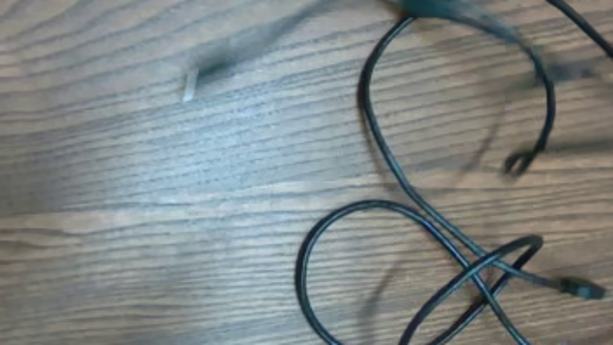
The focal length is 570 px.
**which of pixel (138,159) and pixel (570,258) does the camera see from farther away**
pixel (570,258)

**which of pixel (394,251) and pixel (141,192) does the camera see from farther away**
pixel (394,251)

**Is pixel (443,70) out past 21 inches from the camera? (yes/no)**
no

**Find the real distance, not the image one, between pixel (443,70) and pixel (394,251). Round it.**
approx. 5 inches

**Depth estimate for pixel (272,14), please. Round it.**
approx. 13 inches

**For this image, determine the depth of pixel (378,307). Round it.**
approx. 13 inches

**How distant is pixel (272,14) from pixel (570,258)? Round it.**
approx. 10 inches

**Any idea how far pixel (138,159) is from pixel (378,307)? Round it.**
approx. 6 inches

